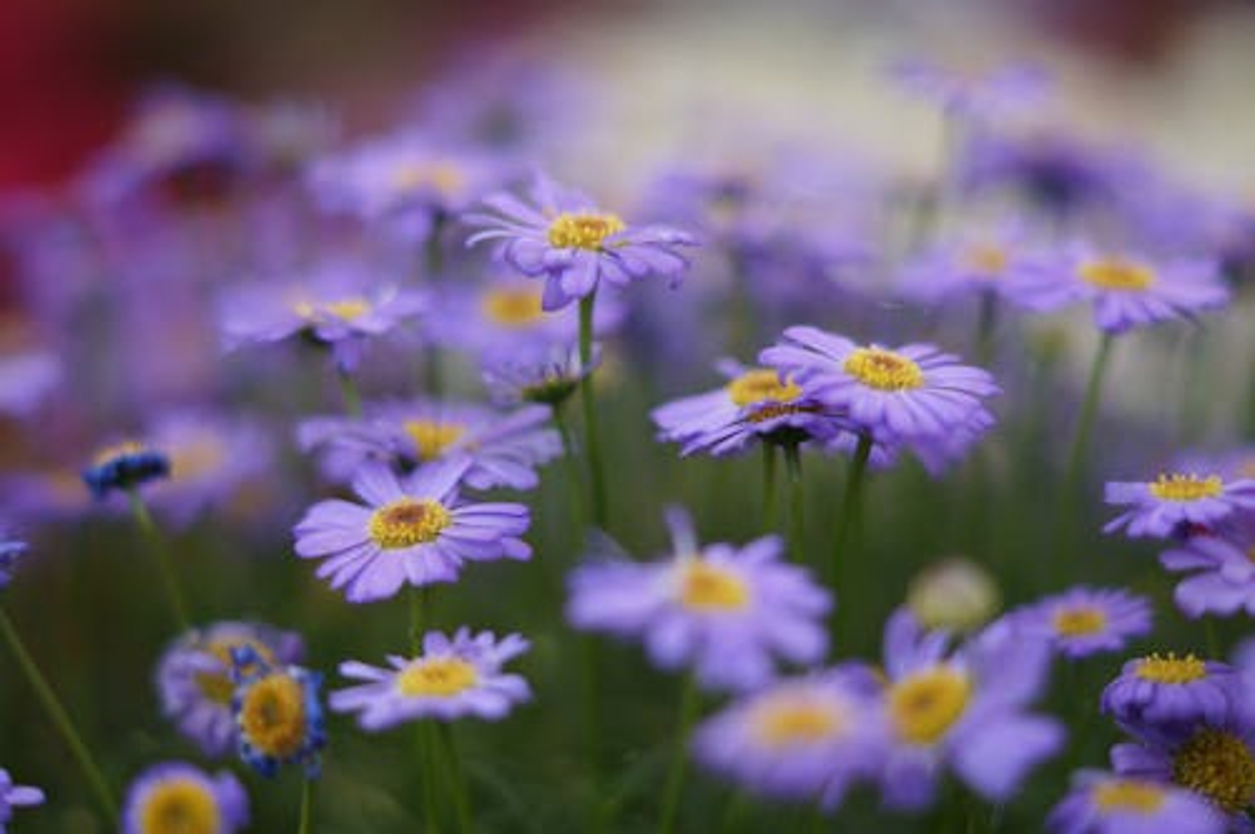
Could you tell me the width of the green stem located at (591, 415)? Approx. 0.1 centimeters.
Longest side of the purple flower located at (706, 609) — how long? Approx. 2.2 centimeters.
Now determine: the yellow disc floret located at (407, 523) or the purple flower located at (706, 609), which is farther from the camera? The yellow disc floret.
